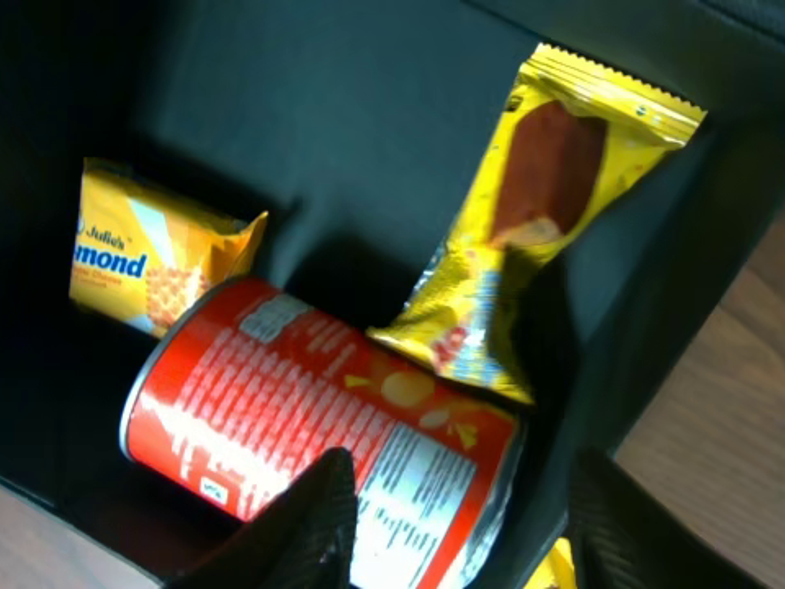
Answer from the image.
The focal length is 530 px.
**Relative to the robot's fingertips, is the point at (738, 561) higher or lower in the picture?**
Lower.

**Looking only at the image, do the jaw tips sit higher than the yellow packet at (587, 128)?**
No.

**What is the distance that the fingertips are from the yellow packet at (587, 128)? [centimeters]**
~10.1cm.

